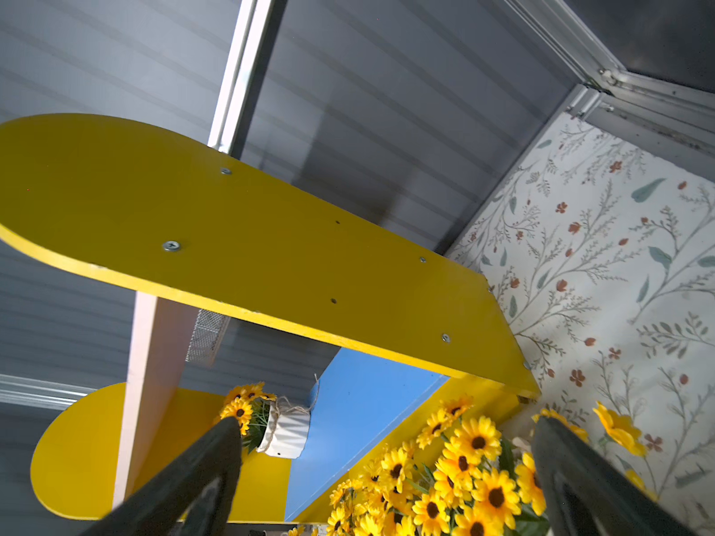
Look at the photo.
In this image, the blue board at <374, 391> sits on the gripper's left.
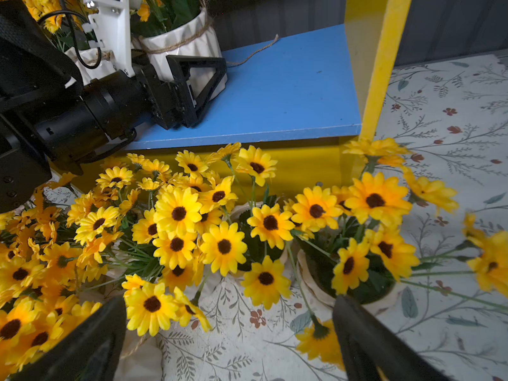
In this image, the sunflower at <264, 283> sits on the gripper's right.
